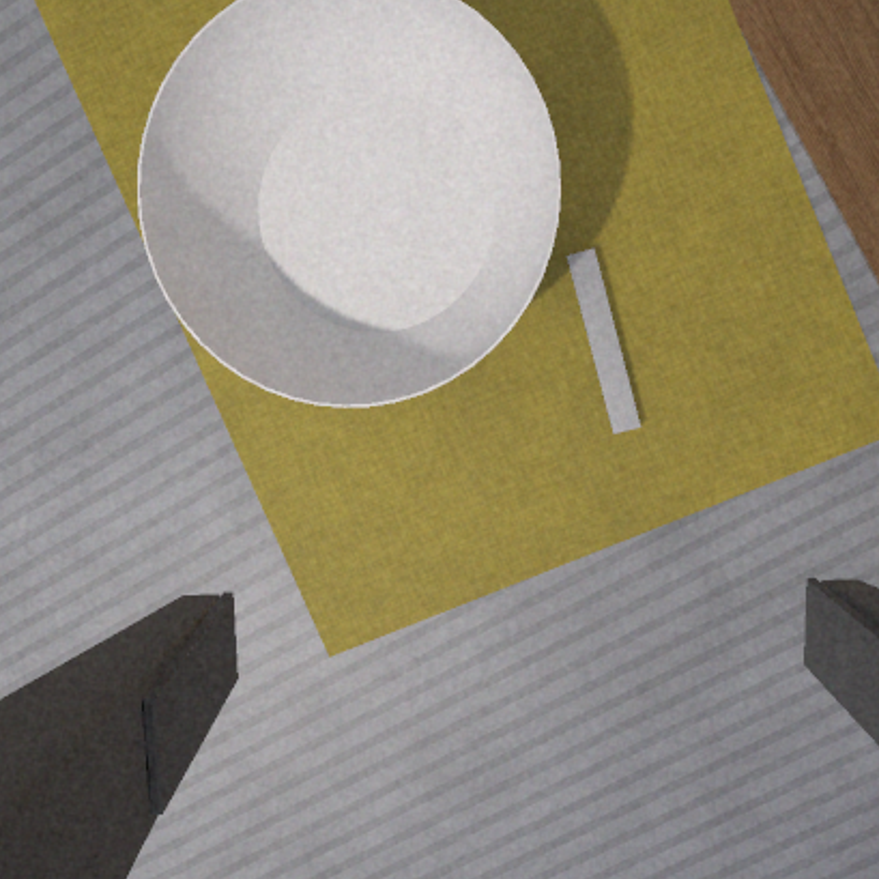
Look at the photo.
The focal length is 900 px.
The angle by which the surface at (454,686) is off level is 0 degrees.
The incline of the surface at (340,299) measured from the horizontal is 0 degrees.
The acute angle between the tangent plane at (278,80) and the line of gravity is 35 degrees.
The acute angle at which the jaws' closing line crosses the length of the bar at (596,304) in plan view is 76 degrees.
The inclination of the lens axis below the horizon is 79 degrees.
